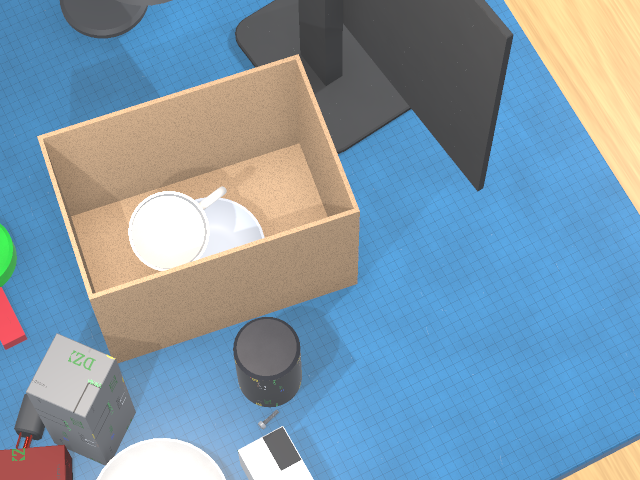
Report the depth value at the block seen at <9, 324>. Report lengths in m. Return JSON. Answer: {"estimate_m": 2.02}
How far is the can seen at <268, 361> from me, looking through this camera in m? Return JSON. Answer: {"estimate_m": 1.90}
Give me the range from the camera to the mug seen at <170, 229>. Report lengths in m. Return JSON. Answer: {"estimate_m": 2.02}
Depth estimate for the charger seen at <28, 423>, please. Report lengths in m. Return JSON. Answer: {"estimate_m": 1.95}
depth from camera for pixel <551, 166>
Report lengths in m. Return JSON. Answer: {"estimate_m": 2.10}
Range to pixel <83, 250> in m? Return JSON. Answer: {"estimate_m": 2.07}
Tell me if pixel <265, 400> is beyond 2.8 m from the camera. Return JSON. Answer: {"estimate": false}
